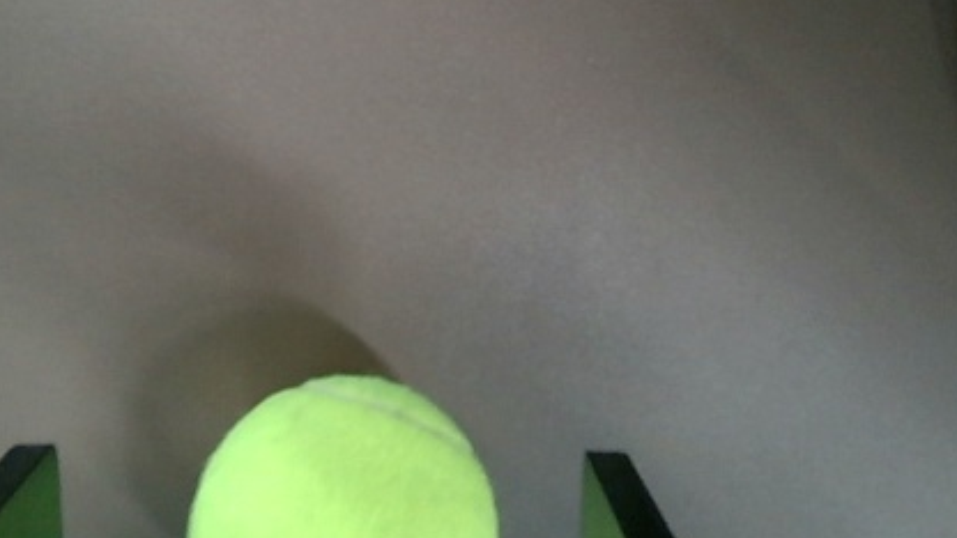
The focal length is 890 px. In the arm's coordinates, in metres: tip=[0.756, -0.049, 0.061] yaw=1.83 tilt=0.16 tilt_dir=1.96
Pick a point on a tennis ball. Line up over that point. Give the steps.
Tennis ball: at (343, 525)
Going straight down, the gripper lands at: (328, 472)
Error right in the picture ~ 0.002 m
Error up in the picture ~ -0.008 m
Picture right, in the arm's axes = (cos(yaw), sin(yaw)) = (cos(1.83), sin(1.83)) = (-0.256, 0.967)
Picture up, in the arm's axes = (-sin(yaw), cos(yaw)) = (-0.967, -0.256)
Move = error right * picture right + error up * picture up = 0.002 * (-0.256, 0.967) + (-0.008) * (-0.967, -0.256) = (0.007, 0.004) m
New position = tip + move = (0.756, -0.049) + (0.007, 0.004) = (0.763, -0.045) m
Distance to move = sqrt(0.007**2 + 0.004**2) = 0.008 m
Lined up before moving (within 0.02 m)? 0.008 < 0.02, so yes
